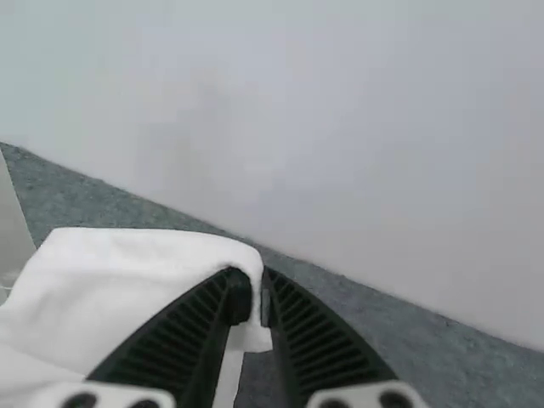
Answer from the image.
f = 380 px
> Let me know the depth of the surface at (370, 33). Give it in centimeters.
35.5
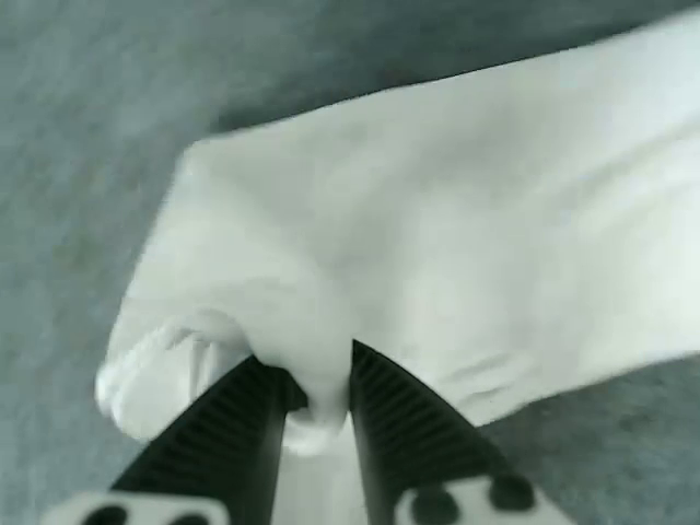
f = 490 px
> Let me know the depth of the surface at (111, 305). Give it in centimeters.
20.1
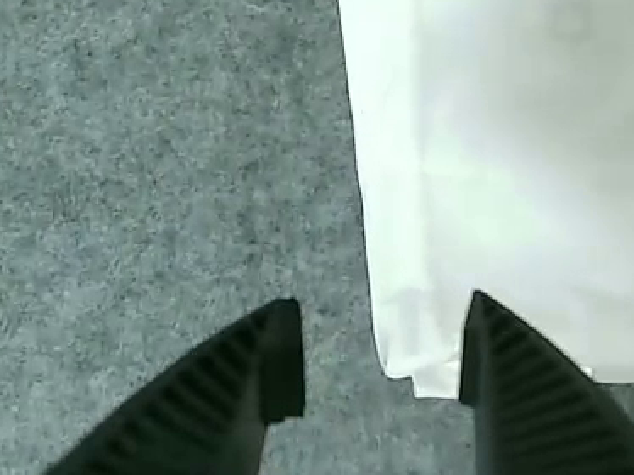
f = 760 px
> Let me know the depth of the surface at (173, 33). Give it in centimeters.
25.7
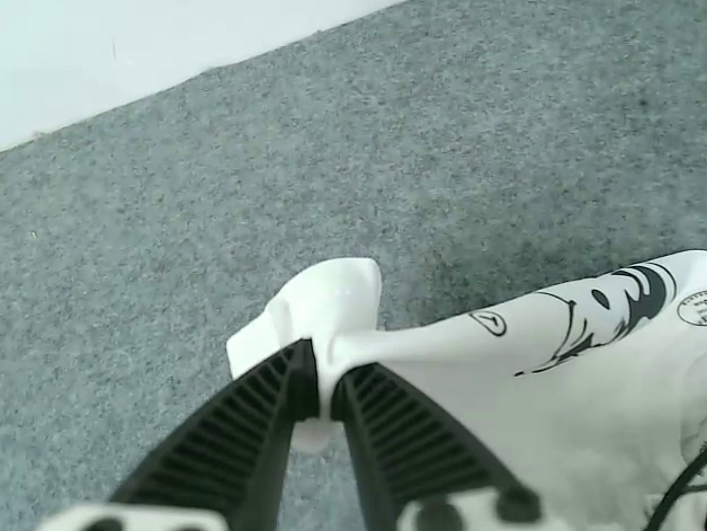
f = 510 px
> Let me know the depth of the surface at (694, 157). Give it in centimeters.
33.9
